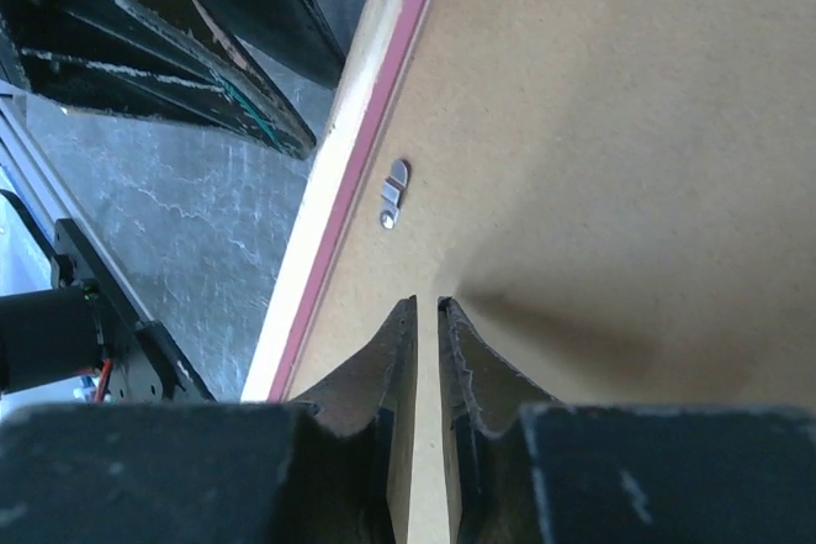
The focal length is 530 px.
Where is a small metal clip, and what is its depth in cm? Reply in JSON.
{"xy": [393, 189], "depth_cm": 16.9}
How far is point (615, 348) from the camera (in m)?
0.132
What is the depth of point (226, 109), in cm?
16.4
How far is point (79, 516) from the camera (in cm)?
3.0
